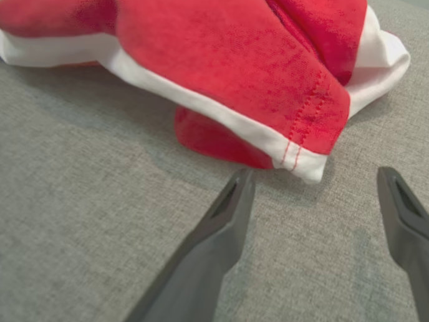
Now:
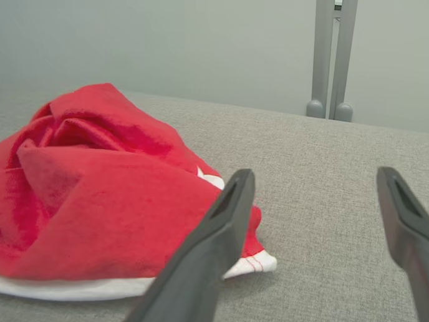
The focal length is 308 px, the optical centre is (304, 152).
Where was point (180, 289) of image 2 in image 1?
on the gripper
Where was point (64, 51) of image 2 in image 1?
out of view
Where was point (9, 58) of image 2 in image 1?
out of view
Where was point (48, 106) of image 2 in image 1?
out of view
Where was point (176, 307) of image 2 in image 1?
on the gripper
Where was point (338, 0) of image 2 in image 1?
out of view
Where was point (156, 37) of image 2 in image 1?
out of view
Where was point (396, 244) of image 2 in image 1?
on the gripper
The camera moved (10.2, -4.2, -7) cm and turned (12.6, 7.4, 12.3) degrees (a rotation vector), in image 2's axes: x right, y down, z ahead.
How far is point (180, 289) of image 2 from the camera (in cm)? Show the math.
Same point in image 1: it moves with the camera, so can't triangulate
Depth by eye ≈ 6.4 cm
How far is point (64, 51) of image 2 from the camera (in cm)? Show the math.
Same point in image 1: out of view, so can't triangulate
Depth by eye ≈ 77.3 cm
